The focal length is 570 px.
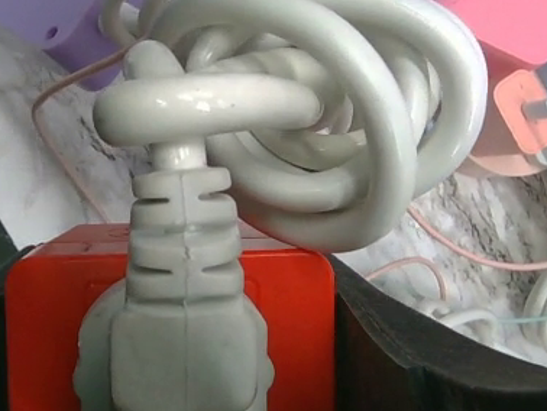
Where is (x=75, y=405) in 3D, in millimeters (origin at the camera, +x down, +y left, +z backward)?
(34, 33, -94)

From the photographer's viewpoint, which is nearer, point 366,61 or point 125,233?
point 366,61

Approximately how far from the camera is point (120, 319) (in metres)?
0.072

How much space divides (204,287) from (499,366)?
0.037m

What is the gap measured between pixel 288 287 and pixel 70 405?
42mm

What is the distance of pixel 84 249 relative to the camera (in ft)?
0.341

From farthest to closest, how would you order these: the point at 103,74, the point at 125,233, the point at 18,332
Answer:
the point at 103,74 → the point at 125,233 → the point at 18,332

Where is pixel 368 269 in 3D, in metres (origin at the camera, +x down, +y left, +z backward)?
(0.040, -0.058, -0.366)

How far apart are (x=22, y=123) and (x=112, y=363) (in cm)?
26.6

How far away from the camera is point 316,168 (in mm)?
97

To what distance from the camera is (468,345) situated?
86mm

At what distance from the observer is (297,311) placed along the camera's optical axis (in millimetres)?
100

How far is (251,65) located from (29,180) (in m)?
0.248

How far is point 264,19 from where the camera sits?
3.35 inches

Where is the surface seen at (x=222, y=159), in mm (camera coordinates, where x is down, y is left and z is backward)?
(-8, 9, -97)

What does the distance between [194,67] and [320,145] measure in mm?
26

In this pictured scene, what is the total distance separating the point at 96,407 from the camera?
0.283 feet

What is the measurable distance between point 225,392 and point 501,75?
0.939 feet

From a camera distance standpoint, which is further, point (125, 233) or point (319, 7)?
point (125, 233)

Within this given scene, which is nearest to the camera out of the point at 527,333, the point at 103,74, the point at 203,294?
the point at 203,294

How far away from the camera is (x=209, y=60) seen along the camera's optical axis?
95 mm

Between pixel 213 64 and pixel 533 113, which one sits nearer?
pixel 213 64

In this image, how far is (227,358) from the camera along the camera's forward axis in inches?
2.90
